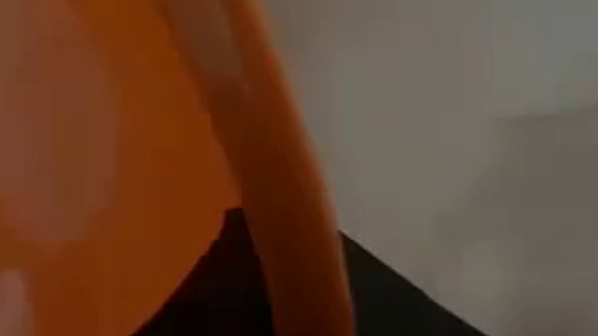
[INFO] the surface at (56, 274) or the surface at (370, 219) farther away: The surface at (370, 219).
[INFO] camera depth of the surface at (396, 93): 0.178 m.
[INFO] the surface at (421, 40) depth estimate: 0.173 m.
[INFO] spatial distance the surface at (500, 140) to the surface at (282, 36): 0.068 m.
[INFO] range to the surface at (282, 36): 0.169 m.
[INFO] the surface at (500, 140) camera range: 0.186 m.
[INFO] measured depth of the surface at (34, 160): 0.158 m.
